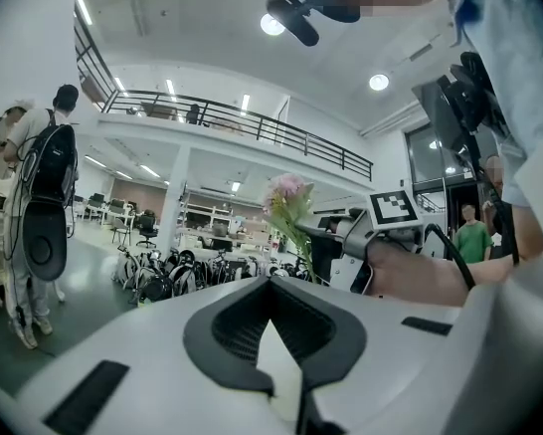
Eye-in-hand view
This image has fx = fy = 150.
more remote of point (239, 271) and point (204, 74) ... point (204, 74)
more remote of point (288, 114) and point (205, 115) ... point (288, 114)
closer: point (200, 271) or point (309, 106) ... point (200, 271)
camera range to point (256, 157) (m) ... 2.9
